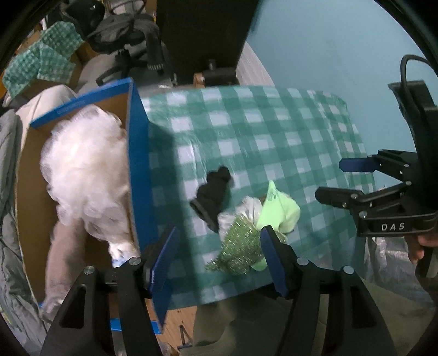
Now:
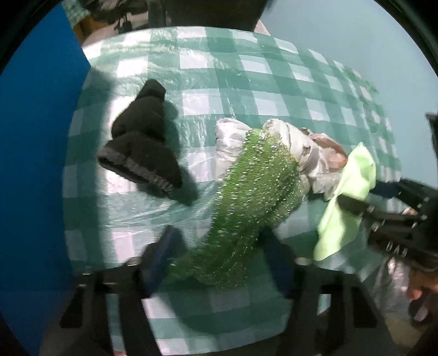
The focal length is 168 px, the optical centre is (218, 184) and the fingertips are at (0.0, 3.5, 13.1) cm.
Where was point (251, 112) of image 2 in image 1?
[254, 149]
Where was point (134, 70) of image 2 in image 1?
[184, 127]
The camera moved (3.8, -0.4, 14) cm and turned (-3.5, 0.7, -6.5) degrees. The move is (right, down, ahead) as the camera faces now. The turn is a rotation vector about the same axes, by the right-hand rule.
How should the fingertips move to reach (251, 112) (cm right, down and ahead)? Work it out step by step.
Match in image 1: (254, 149)
Lens distortion: too large to triangulate
Depth ~ 14.4 cm
Right of the camera ~ 3.1 cm
Down from the camera ~ -6.7 cm
From the fingertips = (right, down, depth) - fingertips = (3.1, -6.7, 14.4) - (0.0, 3.5, 13.1) = (3.1, -10.2, 1.3) cm
Between the fingers? no
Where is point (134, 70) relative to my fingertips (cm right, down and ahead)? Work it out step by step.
Match in image 1: (184, 127)
Lens distortion: too large to triangulate
Depth ~ 12.8 cm
Right of the camera ~ -8.6 cm
Down from the camera ~ -11.7 cm
From the fingertips = (right, down, depth) - fingertips = (-8.6, -11.7, 12.8) - (0.0, 3.5, 13.1) = (-8.6, -15.2, -0.3) cm
Between the fingers? no
